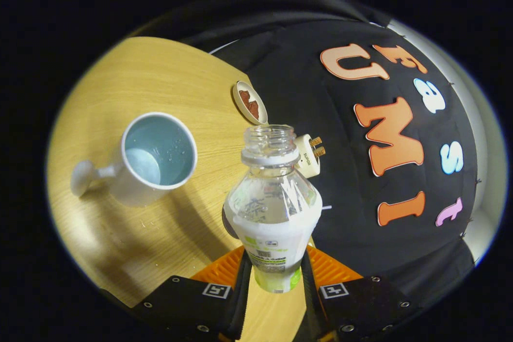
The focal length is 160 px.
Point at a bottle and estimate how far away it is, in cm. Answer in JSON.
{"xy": [273, 213], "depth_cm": 8.0}
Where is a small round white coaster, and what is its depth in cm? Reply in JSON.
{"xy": [250, 102], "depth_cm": 55.6}
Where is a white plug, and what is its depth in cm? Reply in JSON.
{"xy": [309, 155], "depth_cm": 40.2}
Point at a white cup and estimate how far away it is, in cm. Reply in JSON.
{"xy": [156, 157], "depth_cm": 16.9}
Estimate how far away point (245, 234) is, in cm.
8.5
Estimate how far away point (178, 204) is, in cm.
20.2
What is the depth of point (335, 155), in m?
0.641
